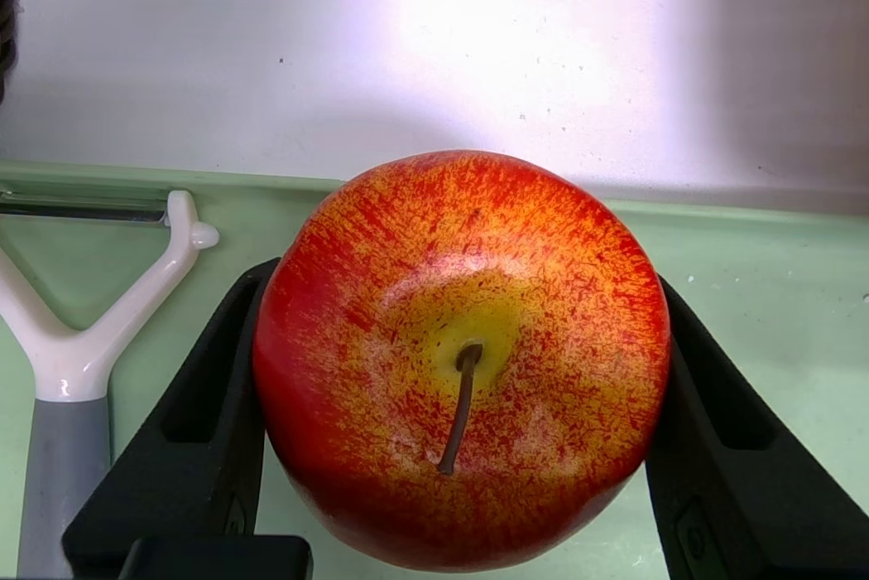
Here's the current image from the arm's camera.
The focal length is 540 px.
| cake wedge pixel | Not in view. |
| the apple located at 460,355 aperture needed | 70 mm. |
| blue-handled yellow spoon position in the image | Not in the image. |
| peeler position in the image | 69,331 |
